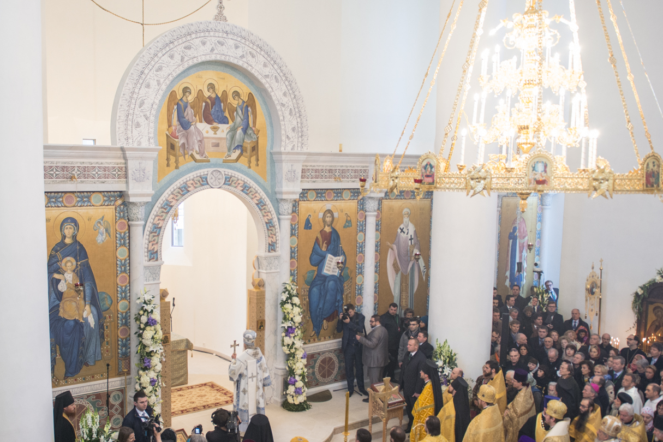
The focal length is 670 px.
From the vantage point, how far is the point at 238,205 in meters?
15.2

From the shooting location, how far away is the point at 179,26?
10016mm

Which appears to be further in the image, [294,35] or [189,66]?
[294,35]

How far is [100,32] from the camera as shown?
44.5 ft

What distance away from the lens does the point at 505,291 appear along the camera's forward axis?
1655 cm

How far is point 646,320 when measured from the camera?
13820mm

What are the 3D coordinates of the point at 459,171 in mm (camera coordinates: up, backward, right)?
(540, -7546, 1401)

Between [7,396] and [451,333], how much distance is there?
313 inches

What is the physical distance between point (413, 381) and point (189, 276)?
7967 mm

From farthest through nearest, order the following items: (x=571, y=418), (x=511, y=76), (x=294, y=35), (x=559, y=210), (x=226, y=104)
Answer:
(x=559, y=210) > (x=294, y=35) > (x=226, y=104) > (x=571, y=418) > (x=511, y=76)

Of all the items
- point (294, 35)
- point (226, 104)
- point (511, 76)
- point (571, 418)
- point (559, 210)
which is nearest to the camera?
point (511, 76)

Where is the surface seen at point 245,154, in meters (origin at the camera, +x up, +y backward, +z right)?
(1.13, -11.28, -1.47)

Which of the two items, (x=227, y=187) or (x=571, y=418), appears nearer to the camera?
(x=571, y=418)

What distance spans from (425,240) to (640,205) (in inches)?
172

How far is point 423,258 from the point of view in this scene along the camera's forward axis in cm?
1410

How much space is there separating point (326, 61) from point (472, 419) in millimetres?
7655

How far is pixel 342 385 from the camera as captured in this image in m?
13.1

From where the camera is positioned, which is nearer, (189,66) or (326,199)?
(189,66)

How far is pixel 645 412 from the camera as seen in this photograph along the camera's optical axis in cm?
828

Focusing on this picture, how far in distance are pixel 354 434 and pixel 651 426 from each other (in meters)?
4.58

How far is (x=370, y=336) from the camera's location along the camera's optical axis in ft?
40.1

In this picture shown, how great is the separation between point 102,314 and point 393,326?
5693 millimetres

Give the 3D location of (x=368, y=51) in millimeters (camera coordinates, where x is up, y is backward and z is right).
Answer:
(3461, -13943, 740)
